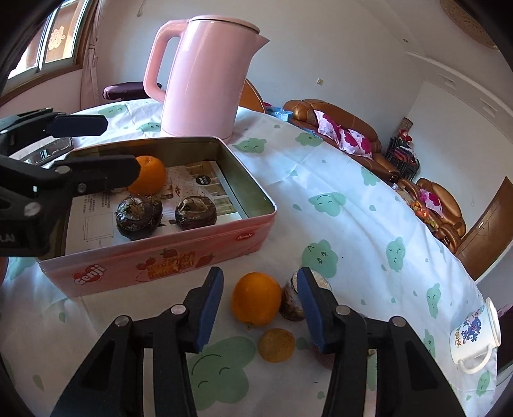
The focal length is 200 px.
If this photo were mirrored left to right, would the part of the pink tin at x=100, y=269 end up on the right half? yes
Moving straight at a fixed speed, which of the pink kettle or the large orange at x=257, y=293 would take the camera fewer seconds to touch? the large orange
